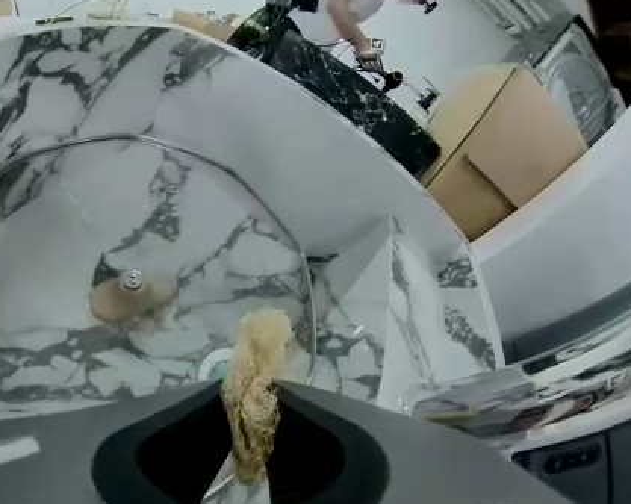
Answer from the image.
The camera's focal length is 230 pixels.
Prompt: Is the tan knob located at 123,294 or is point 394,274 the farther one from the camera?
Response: point 394,274

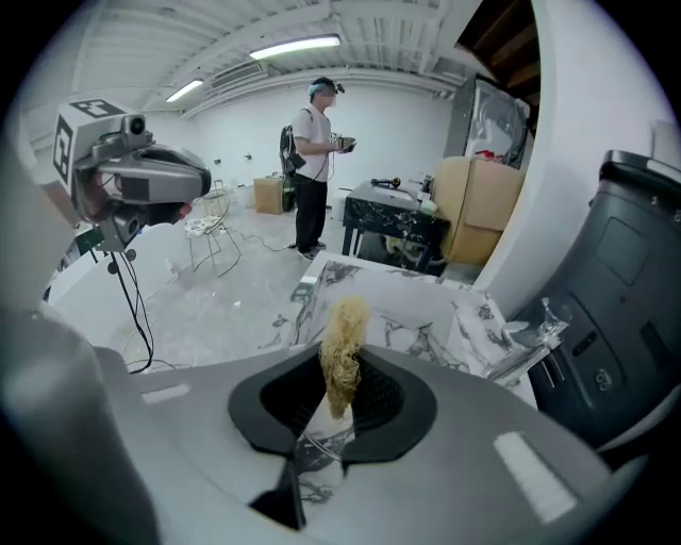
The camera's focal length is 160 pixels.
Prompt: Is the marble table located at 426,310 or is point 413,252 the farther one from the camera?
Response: point 413,252

